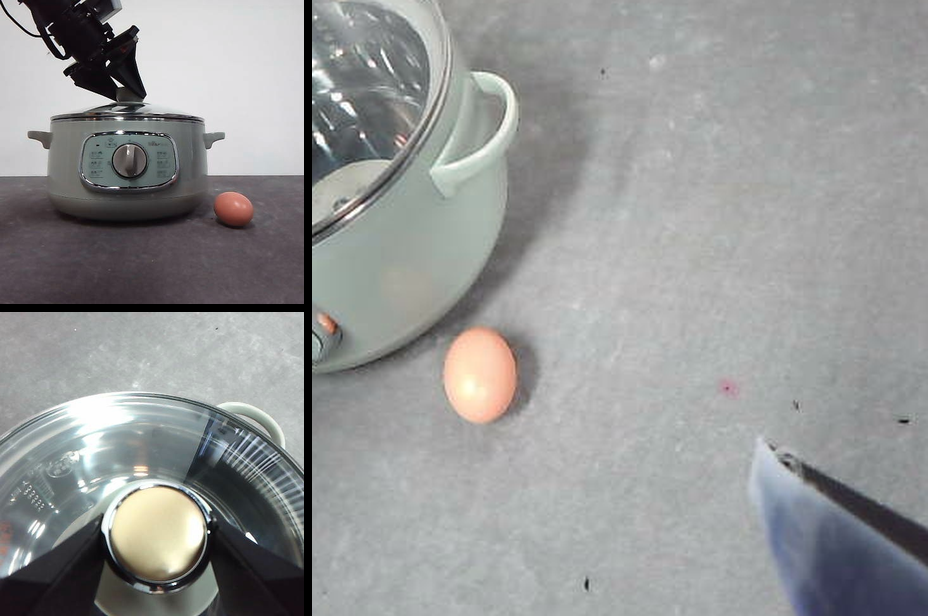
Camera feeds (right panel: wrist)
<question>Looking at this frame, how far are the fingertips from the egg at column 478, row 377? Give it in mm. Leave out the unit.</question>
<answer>276</answer>
